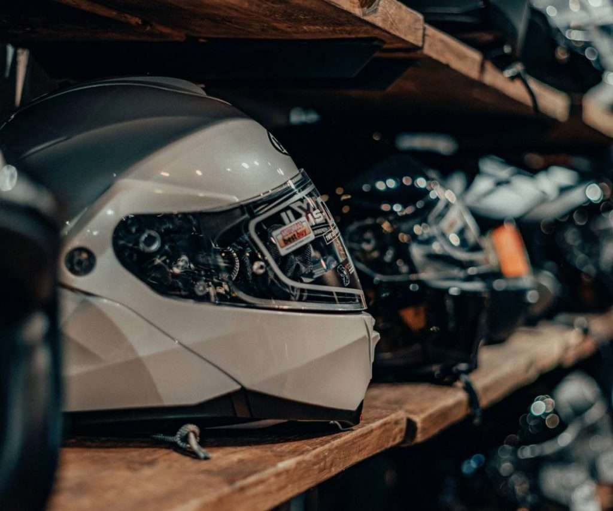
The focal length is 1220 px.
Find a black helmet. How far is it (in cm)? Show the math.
Position in the image: (418, 269)
Endpoints: (387, 160), (449, 378)
Span in the image = √((449 - 387)² + (378 - 160)²) = 227 px
True span ≈ 26.0 cm
Distance = focal length × true span / span in the image = 1220 × 26.0 / 227 = 139.7 cm
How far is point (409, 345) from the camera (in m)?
1.403
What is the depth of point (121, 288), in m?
1.002
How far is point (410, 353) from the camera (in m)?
1.407
